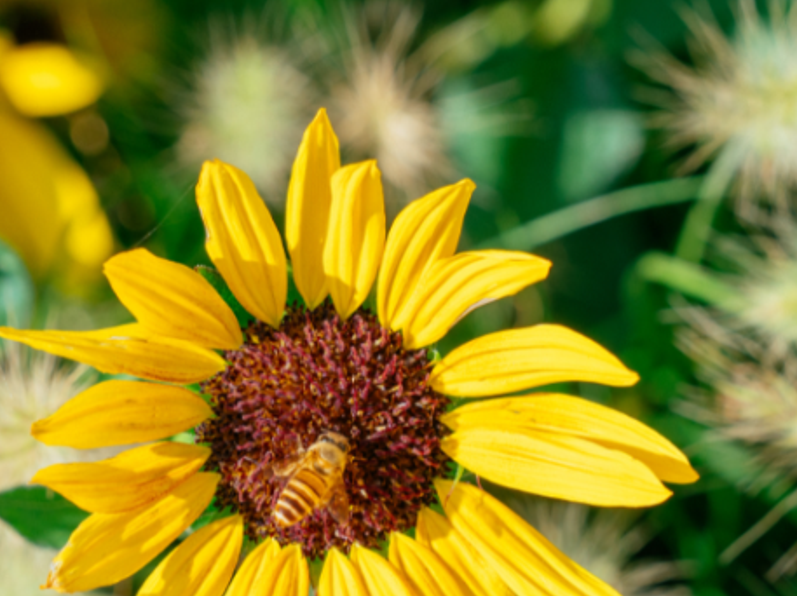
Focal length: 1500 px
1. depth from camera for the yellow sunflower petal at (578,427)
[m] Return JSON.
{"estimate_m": 0.169}
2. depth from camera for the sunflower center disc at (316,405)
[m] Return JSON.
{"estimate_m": 0.178}
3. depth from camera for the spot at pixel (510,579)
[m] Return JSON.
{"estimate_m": 0.171}
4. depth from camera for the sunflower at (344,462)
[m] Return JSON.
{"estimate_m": 0.174}
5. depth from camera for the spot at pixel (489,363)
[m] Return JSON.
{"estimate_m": 0.174}
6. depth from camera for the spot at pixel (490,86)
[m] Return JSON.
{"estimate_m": 0.251}
